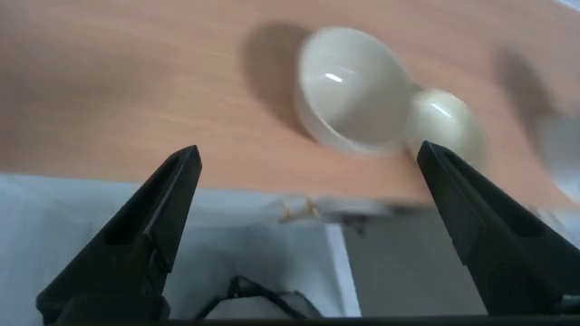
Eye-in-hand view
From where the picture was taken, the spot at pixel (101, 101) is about 26cm away.
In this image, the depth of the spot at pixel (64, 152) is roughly 24cm.
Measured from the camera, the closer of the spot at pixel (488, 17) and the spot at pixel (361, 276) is the spot at pixel (488, 17).
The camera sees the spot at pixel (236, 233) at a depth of 105cm.
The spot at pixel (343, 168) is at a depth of 34cm.
